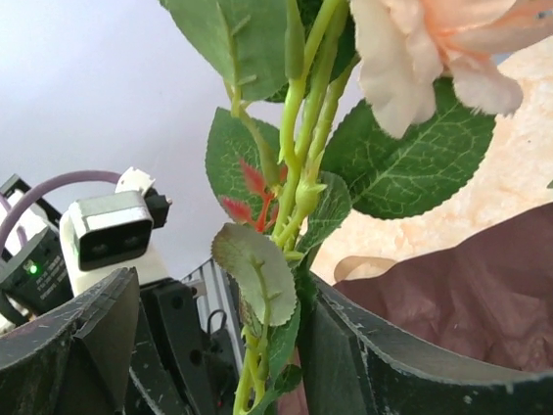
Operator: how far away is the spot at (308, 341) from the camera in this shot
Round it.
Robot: 5 in
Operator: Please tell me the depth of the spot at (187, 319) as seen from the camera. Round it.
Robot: 9 in
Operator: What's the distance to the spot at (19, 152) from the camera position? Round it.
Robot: 27 in
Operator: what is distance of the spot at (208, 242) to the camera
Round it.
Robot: 34 in
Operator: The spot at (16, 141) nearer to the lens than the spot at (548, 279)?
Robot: no
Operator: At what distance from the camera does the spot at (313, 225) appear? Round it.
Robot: 5 in
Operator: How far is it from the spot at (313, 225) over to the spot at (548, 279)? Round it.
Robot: 18 in
